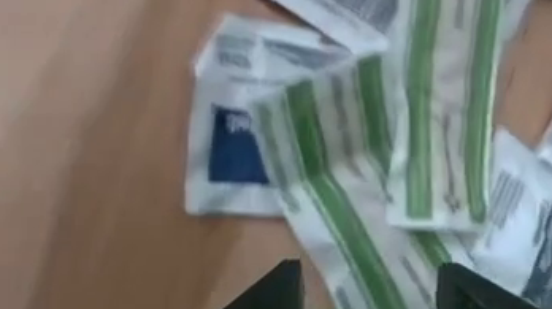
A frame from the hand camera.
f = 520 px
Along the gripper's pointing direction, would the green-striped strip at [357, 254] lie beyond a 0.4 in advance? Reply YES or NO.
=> YES
